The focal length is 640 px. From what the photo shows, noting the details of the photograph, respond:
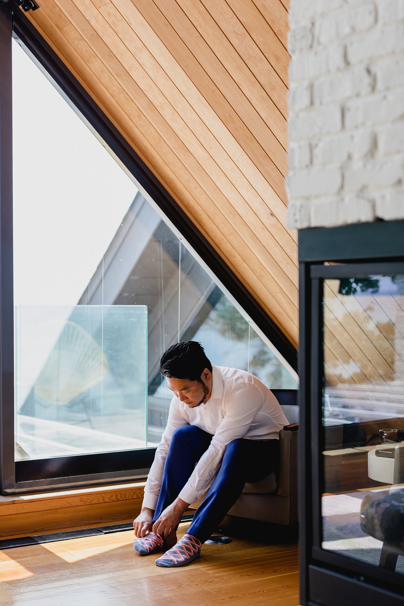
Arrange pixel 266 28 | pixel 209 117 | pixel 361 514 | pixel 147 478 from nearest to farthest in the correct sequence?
pixel 361 514 → pixel 266 28 → pixel 209 117 → pixel 147 478

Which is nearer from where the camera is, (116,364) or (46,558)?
(46,558)

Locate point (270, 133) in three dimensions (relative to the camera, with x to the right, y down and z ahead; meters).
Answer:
(0.28, -0.70, 2.64)

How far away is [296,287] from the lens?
3.37m

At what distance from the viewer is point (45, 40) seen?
10.7ft

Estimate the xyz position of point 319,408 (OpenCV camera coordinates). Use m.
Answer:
(0.31, 0.28, 1.69)

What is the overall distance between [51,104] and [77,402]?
5.22ft

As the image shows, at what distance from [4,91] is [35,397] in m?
1.55

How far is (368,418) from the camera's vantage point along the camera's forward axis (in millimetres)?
1713

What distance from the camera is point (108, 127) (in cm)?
347

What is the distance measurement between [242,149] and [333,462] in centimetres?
156

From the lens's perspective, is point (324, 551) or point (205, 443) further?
point (205, 443)

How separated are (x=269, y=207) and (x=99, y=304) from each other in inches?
43.4

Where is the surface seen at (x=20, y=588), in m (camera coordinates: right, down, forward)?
(-0.64, 1.01, 2.24)

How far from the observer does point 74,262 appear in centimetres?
344

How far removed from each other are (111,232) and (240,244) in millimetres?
723

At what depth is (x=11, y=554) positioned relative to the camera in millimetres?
2617

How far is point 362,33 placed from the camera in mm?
1530

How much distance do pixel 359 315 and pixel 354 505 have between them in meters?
0.50

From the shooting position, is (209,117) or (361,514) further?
(209,117)

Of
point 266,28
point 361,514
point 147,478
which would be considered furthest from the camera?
point 147,478

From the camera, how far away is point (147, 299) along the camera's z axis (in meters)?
3.68

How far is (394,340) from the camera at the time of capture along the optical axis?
163cm
